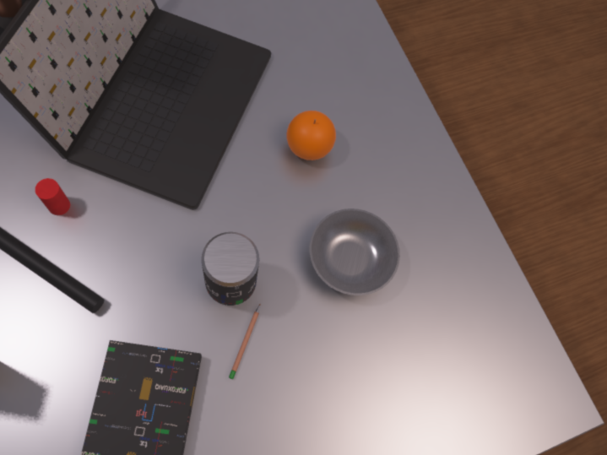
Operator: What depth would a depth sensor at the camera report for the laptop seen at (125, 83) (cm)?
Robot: about 90.0 cm
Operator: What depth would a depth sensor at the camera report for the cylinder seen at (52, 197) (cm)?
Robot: about 76.8 cm
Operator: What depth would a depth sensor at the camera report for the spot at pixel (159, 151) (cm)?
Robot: about 86.3 cm
